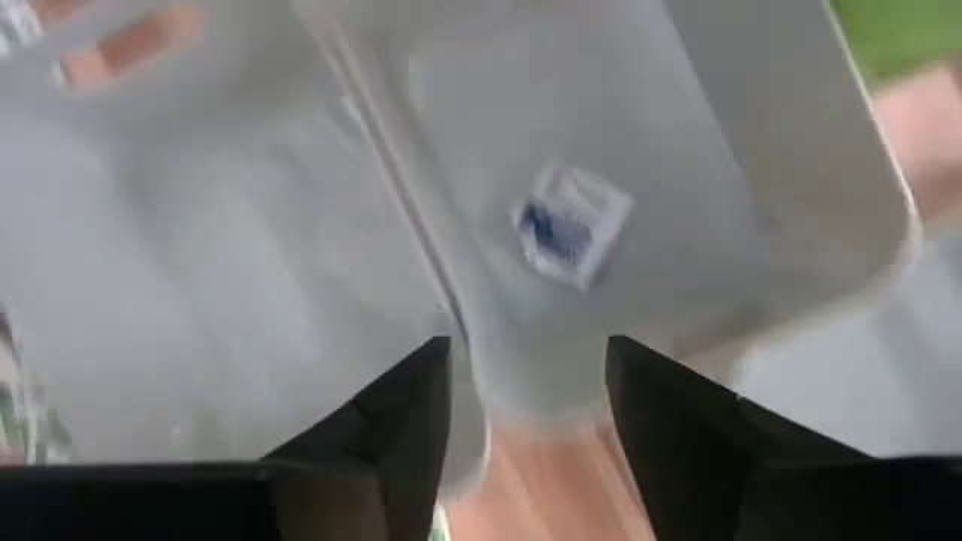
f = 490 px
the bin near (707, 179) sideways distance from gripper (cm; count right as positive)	+8.4
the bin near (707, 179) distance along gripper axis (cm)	11.8
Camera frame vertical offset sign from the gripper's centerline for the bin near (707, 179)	up
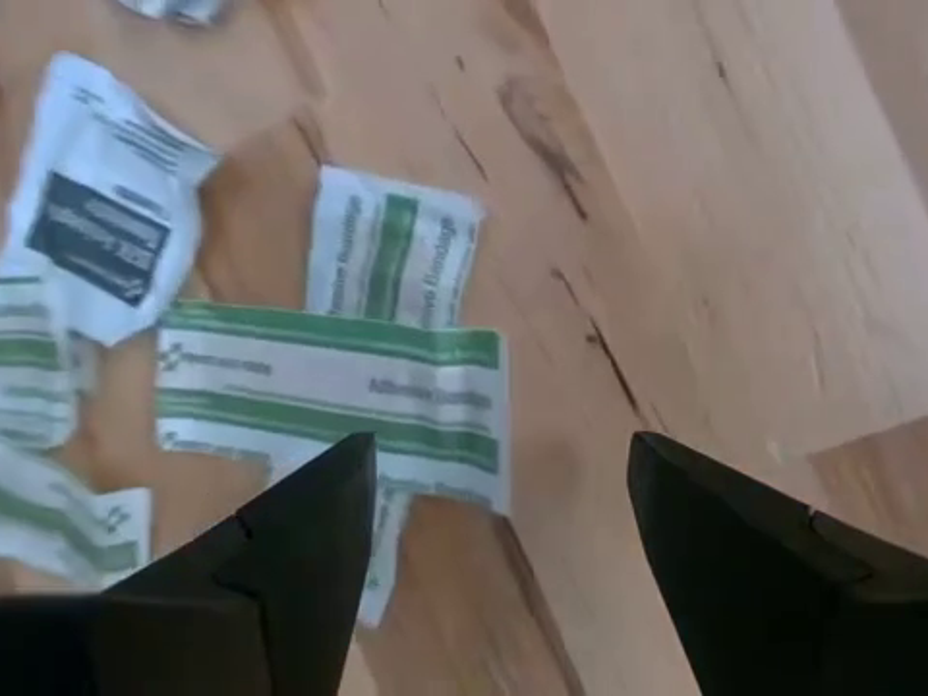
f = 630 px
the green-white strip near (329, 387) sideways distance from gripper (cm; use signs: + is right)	-3.6
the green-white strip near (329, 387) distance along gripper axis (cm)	2.2
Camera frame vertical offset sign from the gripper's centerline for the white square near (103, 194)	up
